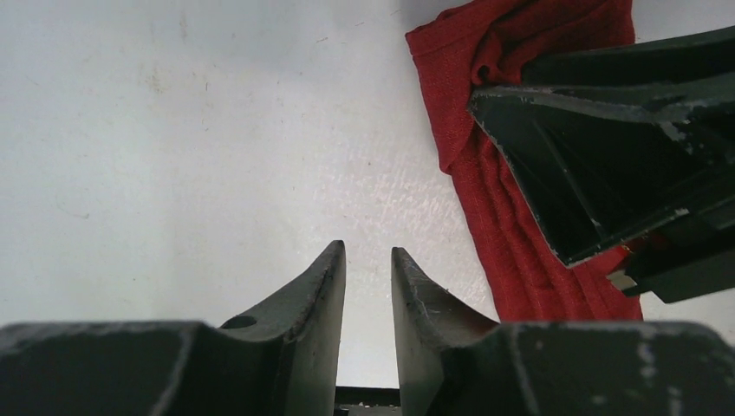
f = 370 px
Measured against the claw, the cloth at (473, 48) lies right.
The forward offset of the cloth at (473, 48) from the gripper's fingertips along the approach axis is 7.5 centimetres.
